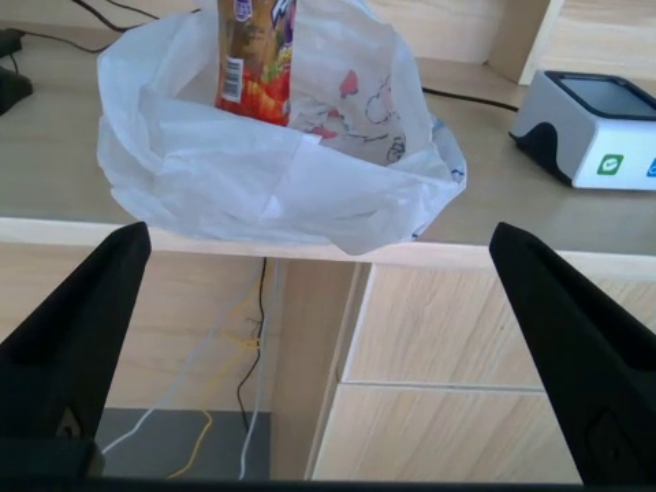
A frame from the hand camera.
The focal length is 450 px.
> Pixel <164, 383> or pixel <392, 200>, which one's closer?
Pixel <392, 200>.
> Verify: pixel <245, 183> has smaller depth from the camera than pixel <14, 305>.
Yes.
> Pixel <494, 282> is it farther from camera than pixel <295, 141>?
Yes.
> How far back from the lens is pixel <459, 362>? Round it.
39 cm.
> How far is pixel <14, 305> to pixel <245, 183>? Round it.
99 cm.
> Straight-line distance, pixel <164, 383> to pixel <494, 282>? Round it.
98 cm.
